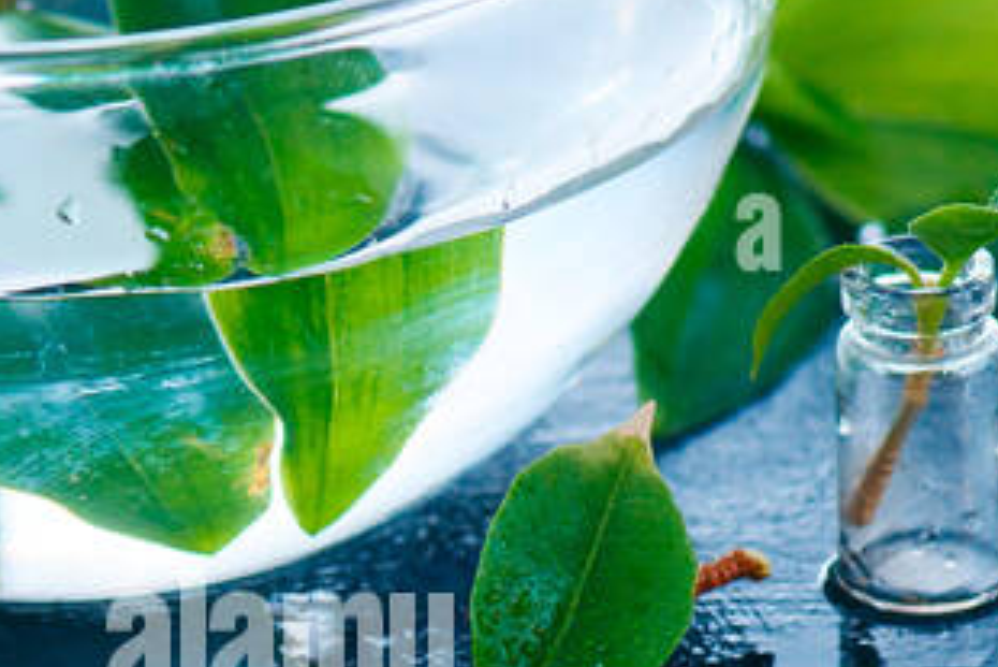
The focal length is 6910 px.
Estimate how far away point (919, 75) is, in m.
0.71
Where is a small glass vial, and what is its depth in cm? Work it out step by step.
Location: (925, 446)
Edge pixels: (919, 278), (928, 613)
Apparent size = sqrt((928 - 919)^2 + (613 - 278)^2) = 335 px
Physical size: about 3.3 cm
Distance = focal length * physical size / apparent size = 6910 * 3.3 / 335 = 68.1 cm
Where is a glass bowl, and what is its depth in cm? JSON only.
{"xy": [43, 165], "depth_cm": 61.8}
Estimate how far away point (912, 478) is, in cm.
68.3
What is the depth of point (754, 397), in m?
0.72
